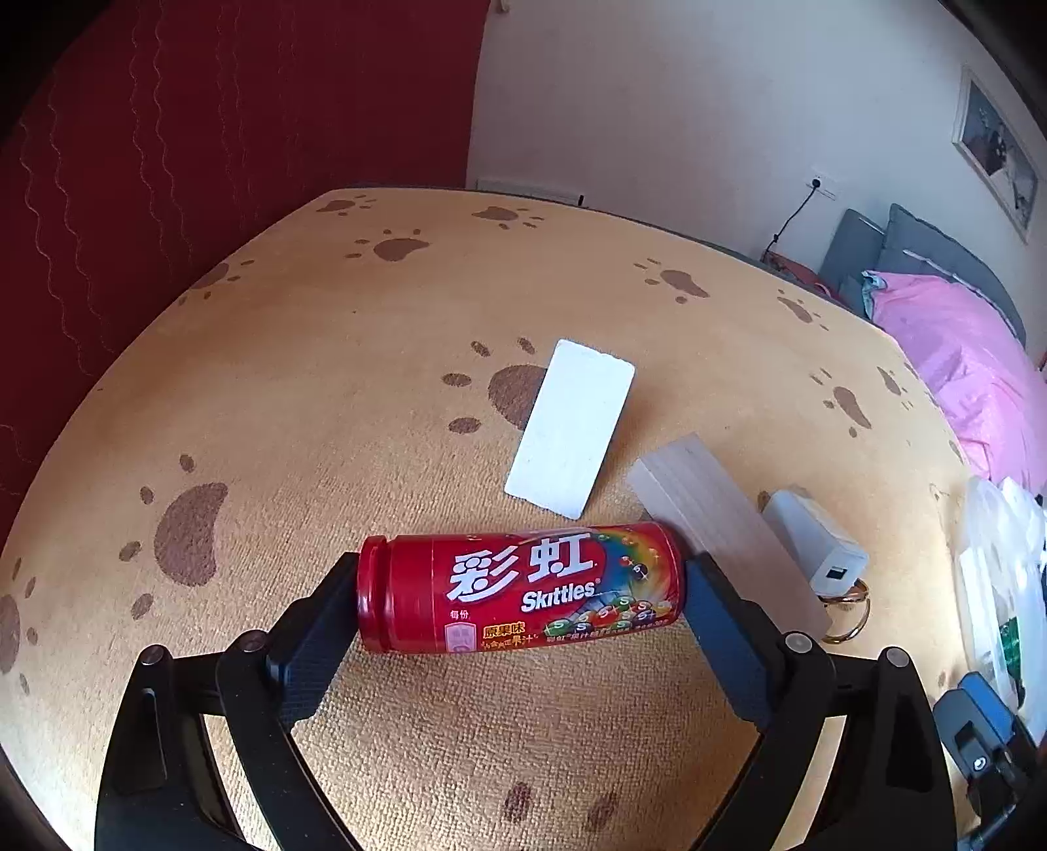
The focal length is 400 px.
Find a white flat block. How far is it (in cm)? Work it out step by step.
Pixel: (568, 429)
Opposite edges: (540, 507), (598, 351)
Size in pixels = √((598 - 540)² + (507 - 351)²) = 166 px
Actual size ≈ 5.9 cm
Distance from the camera = focal length · actual size / size in pixels = 400 · 5.9 / 166 = 14.2 cm
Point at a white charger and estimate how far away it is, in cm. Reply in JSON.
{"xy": [814, 550], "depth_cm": 11.0}
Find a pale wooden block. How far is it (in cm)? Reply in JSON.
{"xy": [719, 531], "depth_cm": 11.4}
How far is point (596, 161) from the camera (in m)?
1.188
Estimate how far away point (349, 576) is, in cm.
9.4
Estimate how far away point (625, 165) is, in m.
1.184
